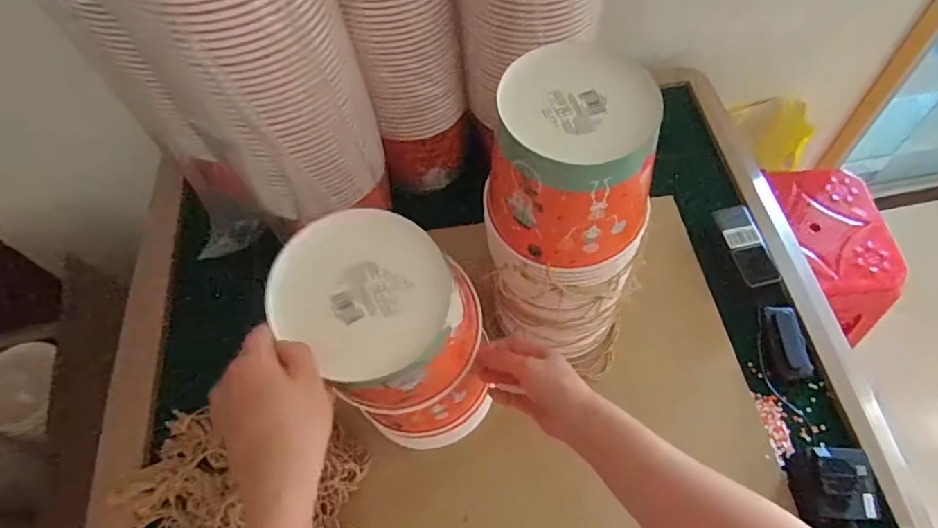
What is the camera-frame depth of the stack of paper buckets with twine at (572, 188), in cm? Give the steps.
Edge pixels: (589, 42), (545, 345)
Real span across the view ≈ 32.0 cm
Span in the image = √((589 − 545)² + (345 − 42)²) = 306 px
Focal length ≈ 540 px
Distance = focal length × real span / span in the image = 540 × 32.0 / 306 = 56.5 cm
